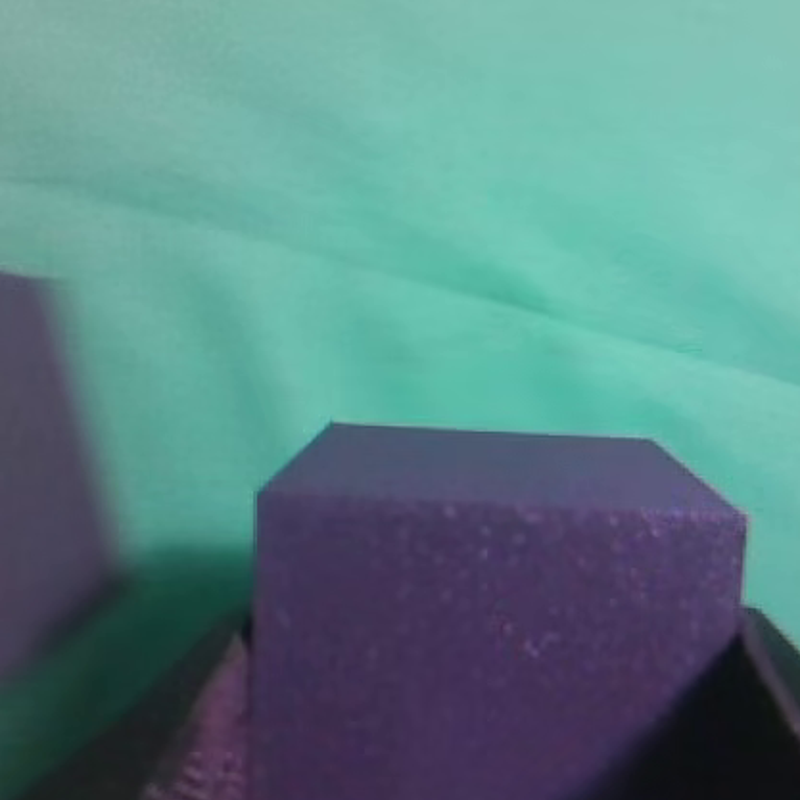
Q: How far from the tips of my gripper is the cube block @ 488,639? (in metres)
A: approximately 0.014 m
